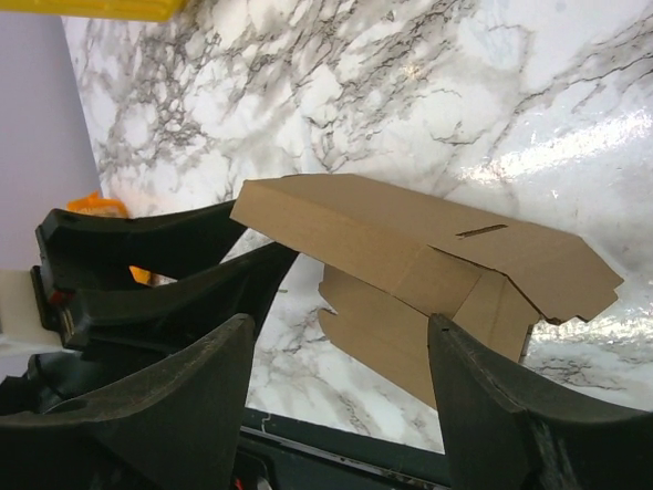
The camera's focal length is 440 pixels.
Looking at this frame, how far are the fingertips from the box near [410, 254]?
approximately 1.5 in
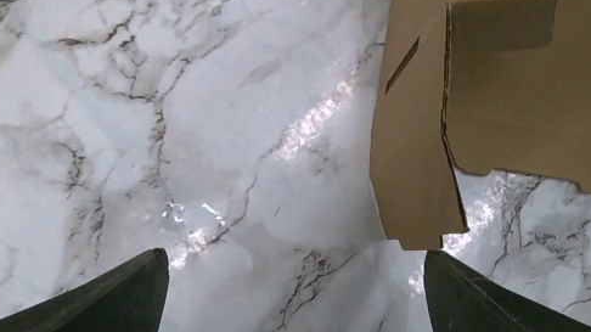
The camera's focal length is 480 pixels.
Looking at this frame, how far are the fingertips from the cardboard near [552, 57]?
approximately 5.6 in
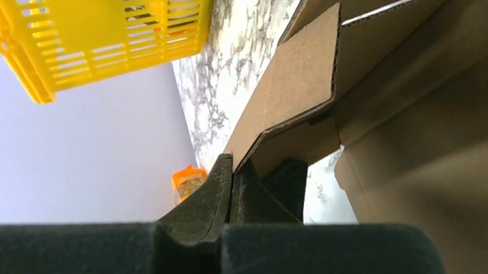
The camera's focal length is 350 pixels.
Looking at this frame, how far are the fingertips from the box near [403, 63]?
approximately 3.6 in
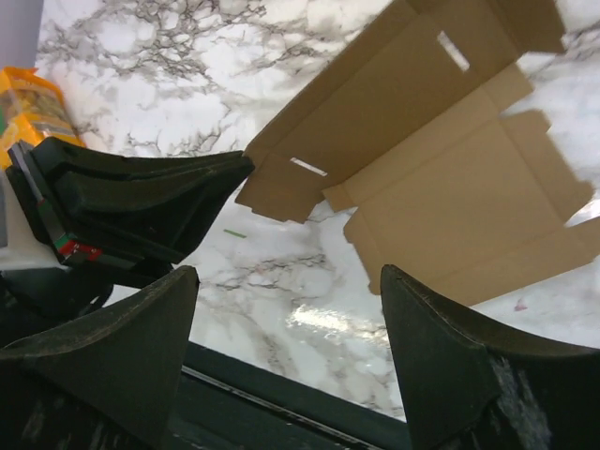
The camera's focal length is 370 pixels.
Looking at this frame, how far are the fingertips from the cardboard near [465, 194]?
approximately 6.7 in
